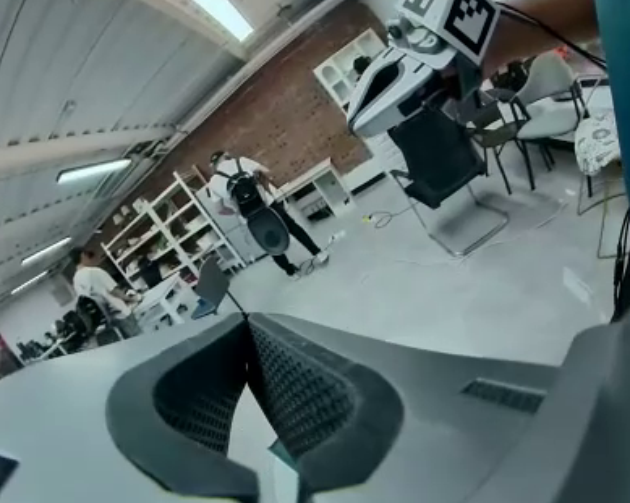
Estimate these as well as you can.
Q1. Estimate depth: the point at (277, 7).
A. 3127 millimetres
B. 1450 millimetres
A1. A.

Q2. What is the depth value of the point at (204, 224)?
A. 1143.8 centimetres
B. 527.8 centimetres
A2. B.

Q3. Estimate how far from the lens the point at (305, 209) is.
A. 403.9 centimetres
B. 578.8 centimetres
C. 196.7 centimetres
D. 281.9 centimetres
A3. B.

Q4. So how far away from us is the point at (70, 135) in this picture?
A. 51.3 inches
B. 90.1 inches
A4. B.

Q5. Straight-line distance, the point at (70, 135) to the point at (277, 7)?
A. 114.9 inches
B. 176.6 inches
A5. B.

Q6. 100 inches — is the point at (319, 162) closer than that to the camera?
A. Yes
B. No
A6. B.

